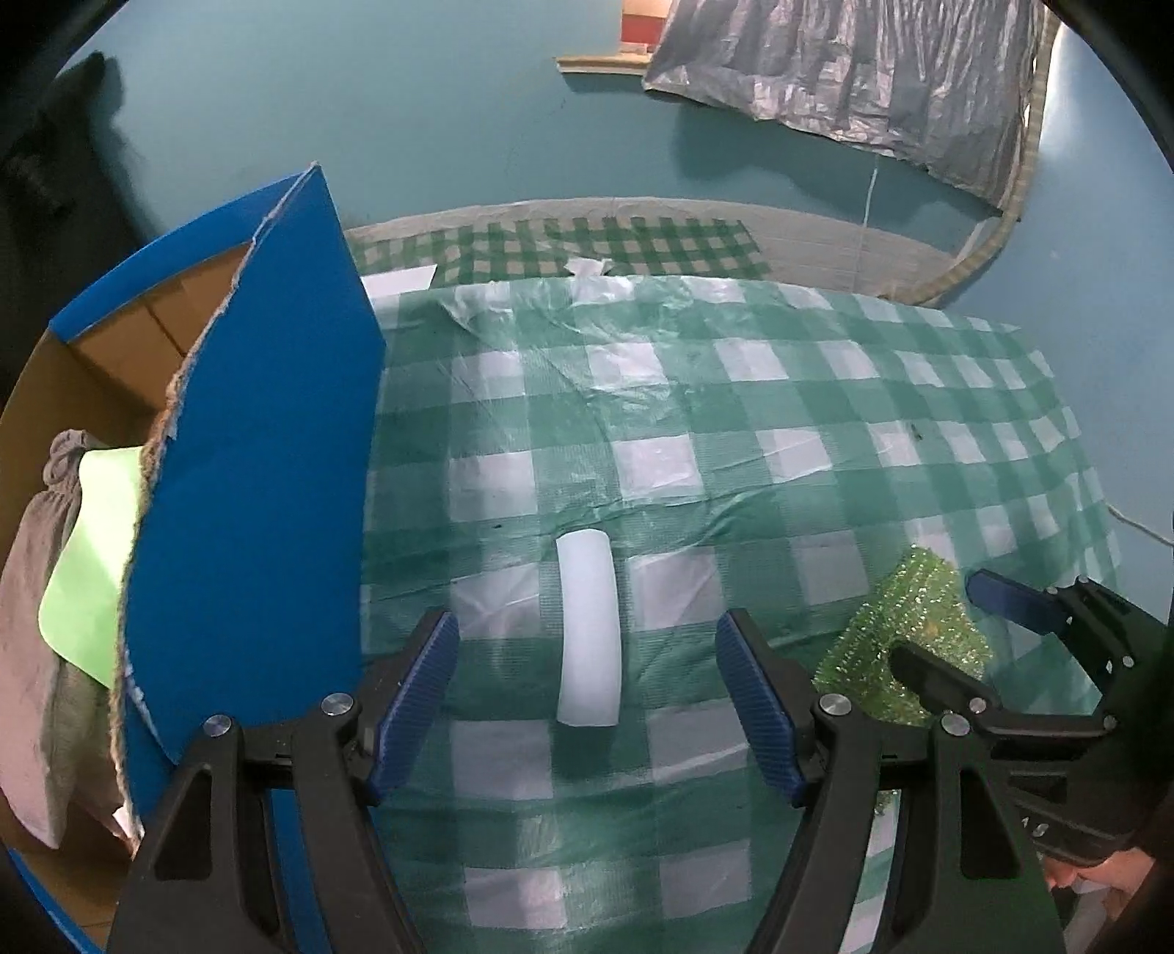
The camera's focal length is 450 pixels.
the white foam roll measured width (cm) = 1.9
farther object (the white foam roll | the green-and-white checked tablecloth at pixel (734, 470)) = green-and-white checked tablecloth
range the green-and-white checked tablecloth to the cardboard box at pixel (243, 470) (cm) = 18.0
